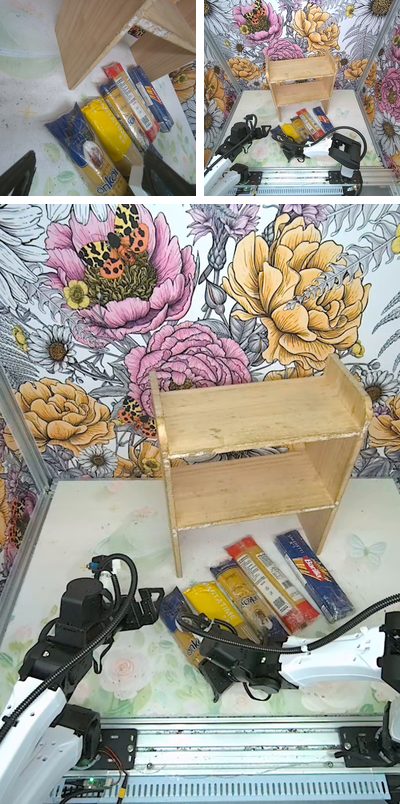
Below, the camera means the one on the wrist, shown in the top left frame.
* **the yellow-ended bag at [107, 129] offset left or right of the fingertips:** right: 4.3 cm
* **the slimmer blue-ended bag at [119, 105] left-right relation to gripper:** right
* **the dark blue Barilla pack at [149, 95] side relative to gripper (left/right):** right
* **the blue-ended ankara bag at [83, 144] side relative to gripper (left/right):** left
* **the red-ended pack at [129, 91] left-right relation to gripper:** right
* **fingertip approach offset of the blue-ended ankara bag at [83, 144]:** 10.1 cm
